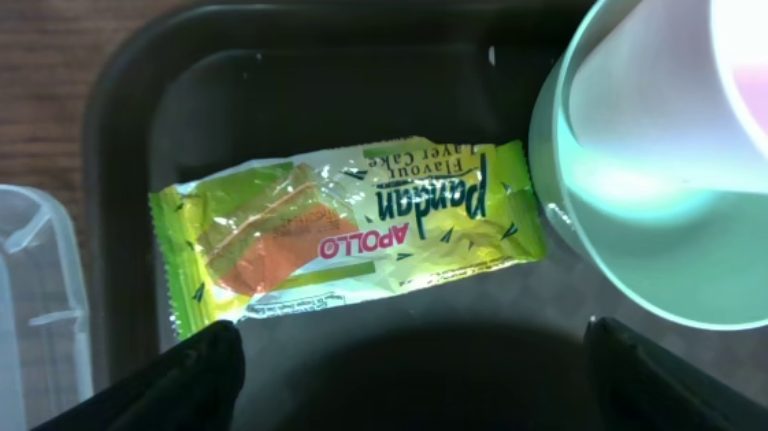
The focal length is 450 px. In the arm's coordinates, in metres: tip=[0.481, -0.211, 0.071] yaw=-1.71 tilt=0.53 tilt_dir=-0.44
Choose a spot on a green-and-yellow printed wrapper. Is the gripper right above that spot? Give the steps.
Green-and-yellow printed wrapper: pixel (321, 230)
Spot straight below the gripper: (379, 292)
Gap right in the picture: about -0.020 m
Gap up in the picture: about 0.021 m
Picture right, in the arm's axes = (cos(yaw), sin(yaw)) = (cos(-1.71), sin(-1.71)) = (-0.139, -0.990)
Picture up, in the arm's axes = (-sin(yaw), cos(yaw)) = (0.990, -0.139)
Move = gap right * picture right + gap up * picture up = -0.020 * (-0.139, -0.990) + 0.021 * (0.990, -0.139) = (0.024, 0.017) m
Goal = tip + move = (0.481, -0.211) + (0.024, 0.017) = (0.505, -0.194) m
Length of the move = sqrt(0.024^2 + 0.017^2) = 0.029 m
Lined up (within 0.02 m)? 0.029 >= 0.02, so no
